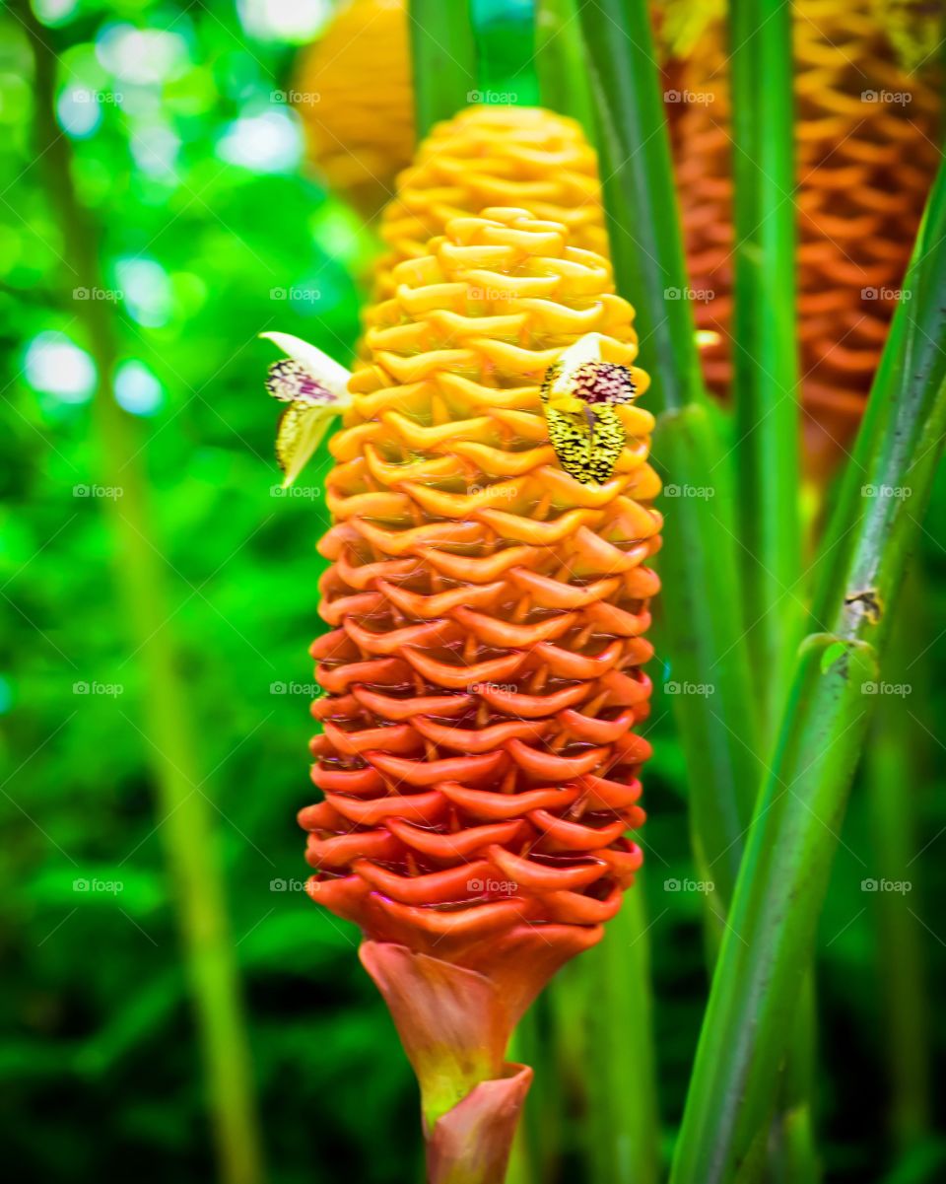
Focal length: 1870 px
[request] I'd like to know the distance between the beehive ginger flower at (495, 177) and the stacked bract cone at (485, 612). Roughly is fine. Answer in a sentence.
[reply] Between the beehive ginger flower at (495, 177) and the stacked bract cone at (485, 612), the distance is 11 cm.
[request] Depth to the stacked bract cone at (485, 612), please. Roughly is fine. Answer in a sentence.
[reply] In camera coordinates, the stacked bract cone at (485, 612) has a depth of 45 cm.
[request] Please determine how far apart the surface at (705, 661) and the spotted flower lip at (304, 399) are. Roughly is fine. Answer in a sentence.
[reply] The segment joining the surface at (705, 661) and the spotted flower lip at (304, 399) has a length of 13 cm.
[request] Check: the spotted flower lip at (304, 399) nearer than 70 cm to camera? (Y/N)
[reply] Y.
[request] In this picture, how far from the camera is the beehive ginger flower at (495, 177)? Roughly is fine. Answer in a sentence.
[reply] Judging by eye, the beehive ginger flower at (495, 177) is 48 cm from the camera.
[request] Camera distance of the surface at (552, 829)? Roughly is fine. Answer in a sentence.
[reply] The range from the camera to the surface at (552, 829) is 46 cm.
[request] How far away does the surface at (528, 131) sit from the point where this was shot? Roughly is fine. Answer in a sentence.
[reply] The distance between the lens and the surface at (528, 131) is 48 cm.
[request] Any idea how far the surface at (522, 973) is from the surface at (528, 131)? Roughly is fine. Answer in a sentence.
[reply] The estimated distance from the surface at (528, 131) to the surface at (522, 973) is 22 cm.
